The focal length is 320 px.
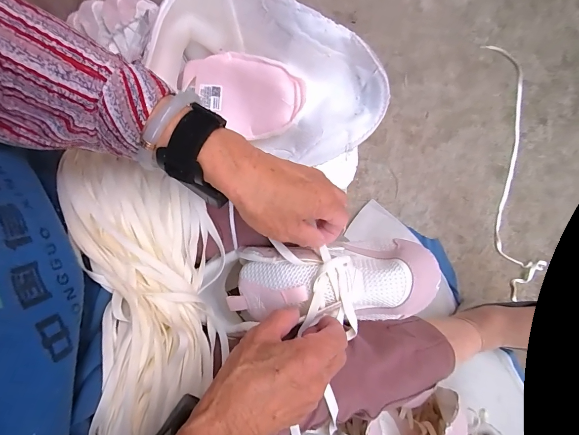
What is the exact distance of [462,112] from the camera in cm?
76.5

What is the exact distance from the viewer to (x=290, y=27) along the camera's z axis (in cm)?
28.7

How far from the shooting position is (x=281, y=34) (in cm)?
29.9

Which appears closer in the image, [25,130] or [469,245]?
[25,130]

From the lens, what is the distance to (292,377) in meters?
0.235

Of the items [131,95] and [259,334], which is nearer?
[131,95]

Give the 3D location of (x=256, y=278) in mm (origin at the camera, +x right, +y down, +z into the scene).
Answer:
(-34, 61, 326)

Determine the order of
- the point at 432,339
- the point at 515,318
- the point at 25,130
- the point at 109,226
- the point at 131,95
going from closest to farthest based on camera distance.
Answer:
the point at 131,95, the point at 25,130, the point at 109,226, the point at 432,339, the point at 515,318

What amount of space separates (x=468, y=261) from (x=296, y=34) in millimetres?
585

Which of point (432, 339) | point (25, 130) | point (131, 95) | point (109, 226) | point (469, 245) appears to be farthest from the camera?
point (469, 245)

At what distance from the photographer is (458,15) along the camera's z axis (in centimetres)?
82.6

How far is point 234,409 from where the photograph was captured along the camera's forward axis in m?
0.221

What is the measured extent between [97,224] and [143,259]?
51mm

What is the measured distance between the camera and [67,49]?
7.98 inches

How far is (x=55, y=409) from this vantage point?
210 millimetres

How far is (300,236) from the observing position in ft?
0.885

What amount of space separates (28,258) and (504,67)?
99.4 centimetres

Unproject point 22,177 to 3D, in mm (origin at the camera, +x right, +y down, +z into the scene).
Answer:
(-203, -31, 247)

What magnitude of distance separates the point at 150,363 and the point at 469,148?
76.0 centimetres

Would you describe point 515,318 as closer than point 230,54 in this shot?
No

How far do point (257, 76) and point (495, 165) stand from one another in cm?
64.4

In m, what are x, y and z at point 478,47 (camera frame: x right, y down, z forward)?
(0.474, -0.427, 0.812)

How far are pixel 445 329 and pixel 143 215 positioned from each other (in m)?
0.456
